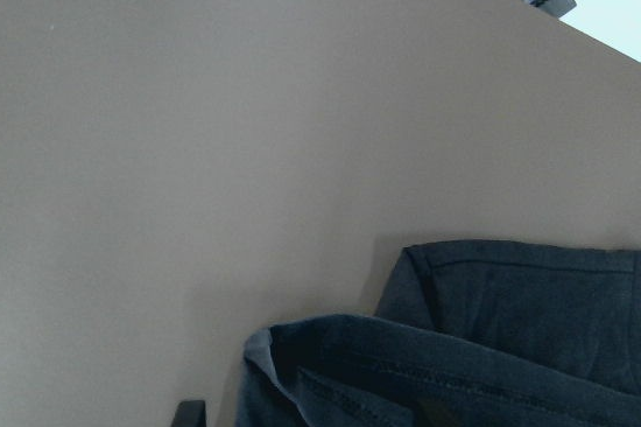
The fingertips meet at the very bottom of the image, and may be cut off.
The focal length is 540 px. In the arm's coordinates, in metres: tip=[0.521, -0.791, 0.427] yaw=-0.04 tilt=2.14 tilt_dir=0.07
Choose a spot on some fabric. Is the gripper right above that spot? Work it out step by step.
Fabric: at (518, 334)
Where the gripper would land: (312, 419)
Offset right in the image ~ 0.147 m
Offset up in the image ~ 0.019 m
Image right, in the arm's axes = (cos(yaw), sin(yaw)) = (cos(-0.04), sin(-0.04)) = (0.999, -0.040)
Image up, in the arm's axes = (-sin(yaw), cos(yaw)) = (0.040, 0.999)
Move = offset right * image right + offset up * image up = 0.147 * (0.999, -0.040) + 0.019 * (0.040, 0.999) = (0.148, 0.013) m
Target = tip + move = (0.521, -0.791) + (0.148, 0.013) = (0.669, -0.778) m
Distance to move = sqrt(0.148**2 + 0.013**2) = 0.149 m
Lined up (within 0.02 m)? 0.149 >= 0.02, so no
